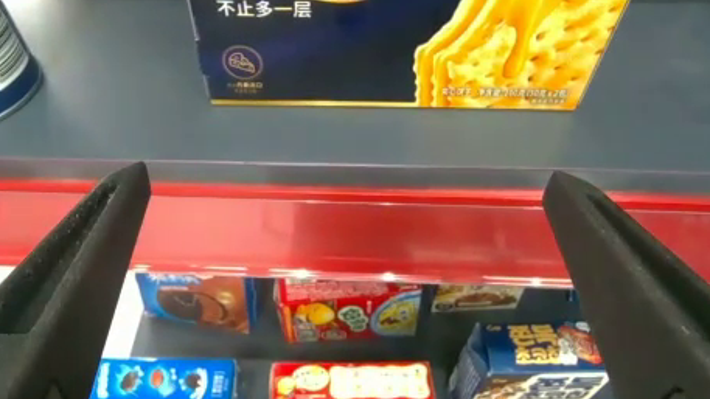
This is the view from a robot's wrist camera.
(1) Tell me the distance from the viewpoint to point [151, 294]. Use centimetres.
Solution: 52 cm
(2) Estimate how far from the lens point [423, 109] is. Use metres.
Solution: 0.21 m
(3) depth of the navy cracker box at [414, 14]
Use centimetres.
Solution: 18 cm
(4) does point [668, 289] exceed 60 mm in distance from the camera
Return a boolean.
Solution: true
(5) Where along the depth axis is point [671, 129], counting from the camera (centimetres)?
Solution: 21 cm
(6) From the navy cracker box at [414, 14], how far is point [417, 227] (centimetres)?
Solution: 8 cm
